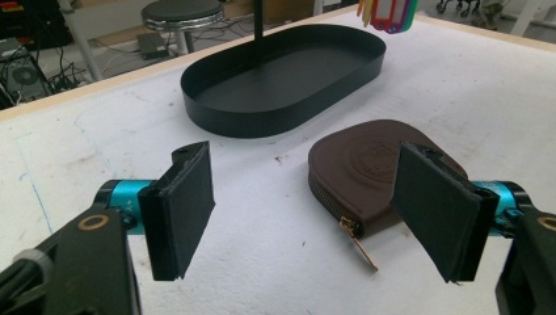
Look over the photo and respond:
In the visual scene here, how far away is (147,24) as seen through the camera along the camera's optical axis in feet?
3.440

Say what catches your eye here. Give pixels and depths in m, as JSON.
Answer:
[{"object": "brown leather pouch", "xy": [366, 172], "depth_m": 0.207}]

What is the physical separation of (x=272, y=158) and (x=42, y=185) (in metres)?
0.195

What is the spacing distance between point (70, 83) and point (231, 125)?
1.920m

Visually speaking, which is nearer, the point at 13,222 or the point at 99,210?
the point at 99,210

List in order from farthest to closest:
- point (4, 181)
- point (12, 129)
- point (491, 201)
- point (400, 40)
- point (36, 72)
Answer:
point (36, 72)
point (400, 40)
point (12, 129)
point (4, 181)
point (491, 201)

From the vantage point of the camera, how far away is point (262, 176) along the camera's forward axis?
24.2 centimetres

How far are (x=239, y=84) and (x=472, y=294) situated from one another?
308 mm

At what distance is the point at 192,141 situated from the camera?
280mm

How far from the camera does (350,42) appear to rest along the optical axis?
17.34 inches

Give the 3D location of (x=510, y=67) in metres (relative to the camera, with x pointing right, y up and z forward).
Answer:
(0.331, 0.128, 0.402)

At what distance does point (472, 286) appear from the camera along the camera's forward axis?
0.172 metres

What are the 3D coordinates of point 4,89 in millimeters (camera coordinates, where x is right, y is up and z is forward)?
(-1183, 292, 1223)

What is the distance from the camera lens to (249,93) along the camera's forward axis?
345mm

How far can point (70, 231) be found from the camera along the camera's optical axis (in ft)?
0.205

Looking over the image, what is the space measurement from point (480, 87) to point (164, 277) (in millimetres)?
420

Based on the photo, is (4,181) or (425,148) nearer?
(425,148)

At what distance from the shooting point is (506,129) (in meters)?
0.292
